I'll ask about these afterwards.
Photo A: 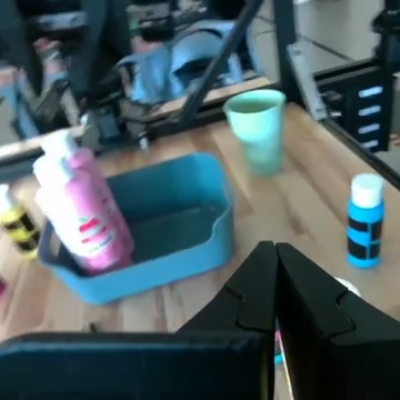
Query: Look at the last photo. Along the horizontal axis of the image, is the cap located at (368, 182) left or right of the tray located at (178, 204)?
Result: Right.
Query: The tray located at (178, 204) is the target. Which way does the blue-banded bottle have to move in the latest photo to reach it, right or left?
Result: Left.
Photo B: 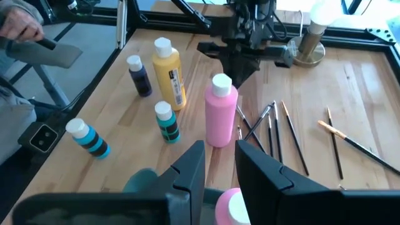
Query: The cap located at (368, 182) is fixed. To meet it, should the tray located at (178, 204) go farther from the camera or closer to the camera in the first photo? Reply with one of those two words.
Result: Closer.
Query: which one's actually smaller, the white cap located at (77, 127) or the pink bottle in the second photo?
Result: The white cap.
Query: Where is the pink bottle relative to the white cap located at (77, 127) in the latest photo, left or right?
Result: Right.
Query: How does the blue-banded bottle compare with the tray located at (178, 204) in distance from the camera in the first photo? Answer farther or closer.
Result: Closer.
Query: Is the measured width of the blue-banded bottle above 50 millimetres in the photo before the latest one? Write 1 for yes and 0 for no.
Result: 0
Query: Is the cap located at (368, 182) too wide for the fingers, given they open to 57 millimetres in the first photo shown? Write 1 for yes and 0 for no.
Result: 0
